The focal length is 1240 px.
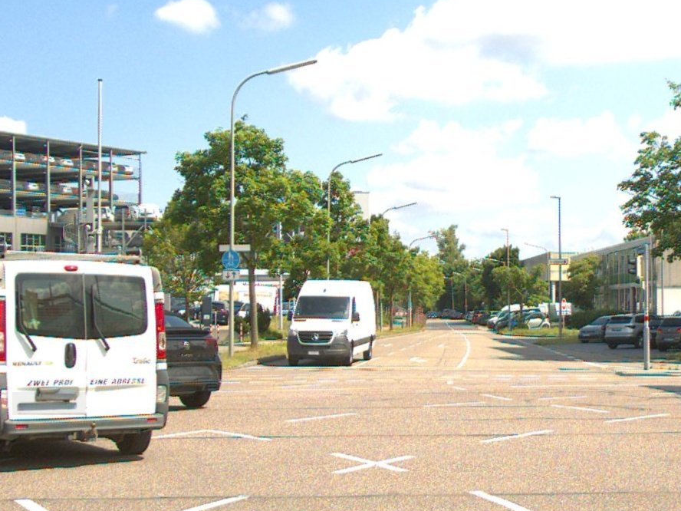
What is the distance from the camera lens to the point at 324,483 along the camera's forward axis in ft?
36.1

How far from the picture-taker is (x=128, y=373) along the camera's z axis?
40.6 ft

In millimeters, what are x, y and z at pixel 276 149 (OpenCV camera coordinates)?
(-2216, -3563, 44448)

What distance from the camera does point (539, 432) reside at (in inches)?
591

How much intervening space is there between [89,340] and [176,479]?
1.69 m

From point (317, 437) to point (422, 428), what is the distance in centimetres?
165

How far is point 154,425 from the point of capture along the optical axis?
12.4m

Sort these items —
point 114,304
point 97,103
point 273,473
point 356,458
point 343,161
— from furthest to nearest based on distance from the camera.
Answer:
1. point 343,161
2. point 97,103
3. point 114,304
4. point 356,458
5. point 273,473

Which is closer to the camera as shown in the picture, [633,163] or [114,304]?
[114,304]

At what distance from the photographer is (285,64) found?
41.3 m

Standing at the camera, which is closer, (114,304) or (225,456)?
(225,456)

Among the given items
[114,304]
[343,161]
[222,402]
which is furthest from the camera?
[343,161]

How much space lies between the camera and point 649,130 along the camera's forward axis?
1822 inches

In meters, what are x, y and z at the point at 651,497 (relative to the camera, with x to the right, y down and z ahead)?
(2.59, 1.92, 10.07)

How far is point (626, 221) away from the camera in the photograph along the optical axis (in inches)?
1856

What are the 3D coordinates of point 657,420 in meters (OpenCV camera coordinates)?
(4.25, 2.12, 16.27)

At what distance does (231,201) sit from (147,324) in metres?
28.5

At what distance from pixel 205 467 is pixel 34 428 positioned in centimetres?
163

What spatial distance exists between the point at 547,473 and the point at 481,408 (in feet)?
22.3

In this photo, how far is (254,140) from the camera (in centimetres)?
4418

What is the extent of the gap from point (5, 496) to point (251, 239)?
34.7 m

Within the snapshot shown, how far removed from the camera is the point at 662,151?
43.9 metres

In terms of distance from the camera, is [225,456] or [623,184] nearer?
[225,456]
